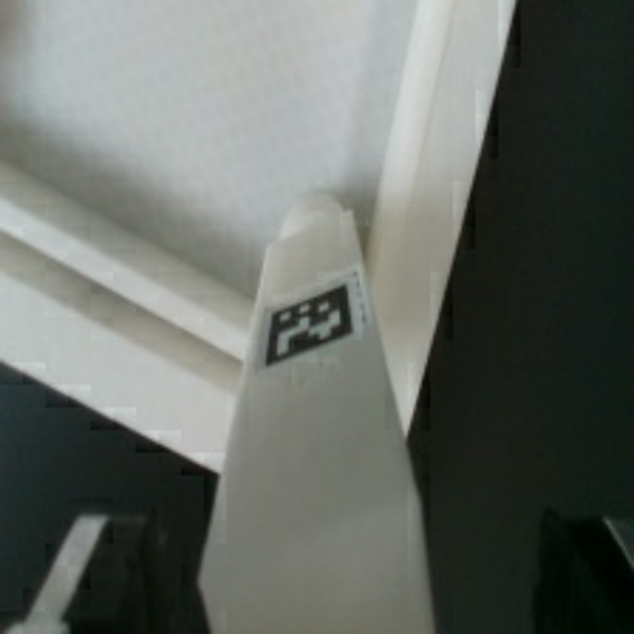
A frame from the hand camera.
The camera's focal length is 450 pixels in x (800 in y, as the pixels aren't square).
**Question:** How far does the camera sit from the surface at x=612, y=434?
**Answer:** 21.6 cm

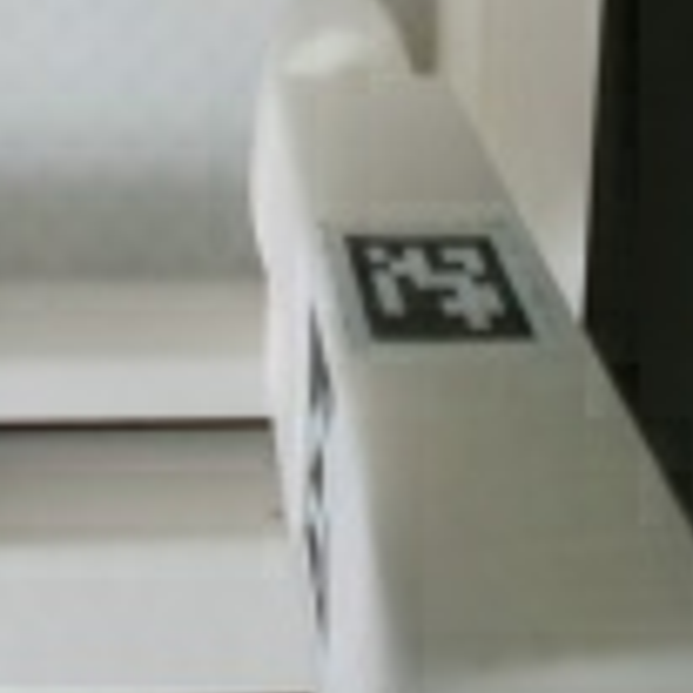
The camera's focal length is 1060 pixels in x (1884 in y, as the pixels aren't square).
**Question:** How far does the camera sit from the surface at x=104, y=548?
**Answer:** 21.1 cm

